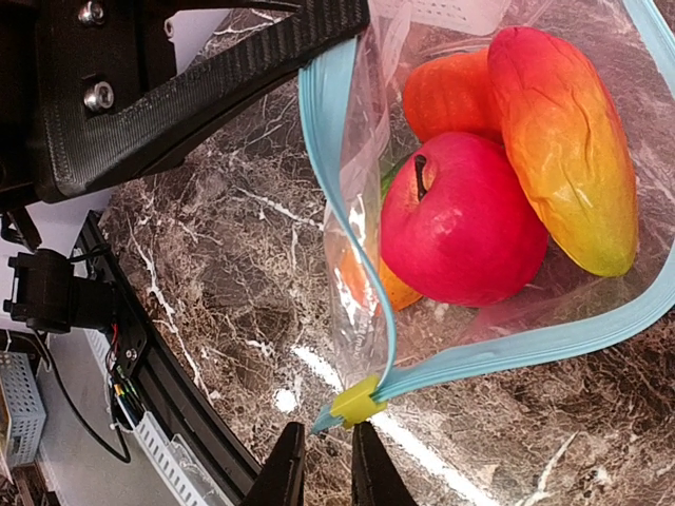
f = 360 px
Find the distance between point x=531, y=471 and the camera.
A: 63 mm B: 175 mm C: 37 mm D: 105 mm
Answer: B: 175 mm
quick q: point x=45, y=191 under 100 mm from the cam?
A: Yes B: No
Answer: A: Yes
Of the two, point x=325, y=44 and point x=592, y=173, which is closest to the camera?
A: point x=325, y=44 B: point x=592, y=173
Answer: A: point x=325, y=44
I'd like to know the distance between point x=306, y=324 and point x=325, y=44.
A: 231 mm B: 115 mm
Answer: A: 231 mm
I'm wondering how far point x=45, y=191 is from point x=531, y=471.
A: 1191 mm B: 271 mm C: 568 mm
Answer: B: 271 mm
Camera-to-point x=533, y=303 range?
A: 472 mm B: 309 mm C: 132 mm D: 202 mm
Answer: D: 202 mm
What depth would a depth sensor at the camera report for point x=306, y=324?
A: 2702 mm B: 277 mm C: 592 mm D: 1265 mm
Answer: B: 277 mm
Is point x=271, y=436 less than 100 mm away from where the picture was taken?
A: Yes B: No
Answer: B: No
